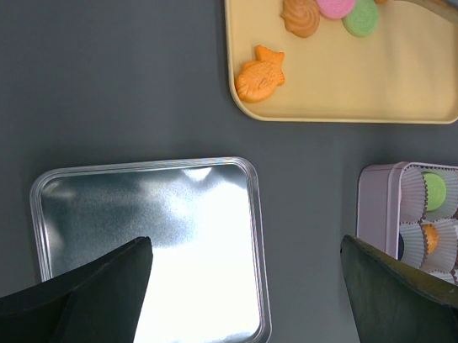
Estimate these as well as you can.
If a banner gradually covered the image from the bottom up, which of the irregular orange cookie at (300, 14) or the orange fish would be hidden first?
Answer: The orange fish
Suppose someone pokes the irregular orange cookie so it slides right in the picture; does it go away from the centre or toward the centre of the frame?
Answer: Away from the centre
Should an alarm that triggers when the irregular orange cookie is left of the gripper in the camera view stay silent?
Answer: Yes
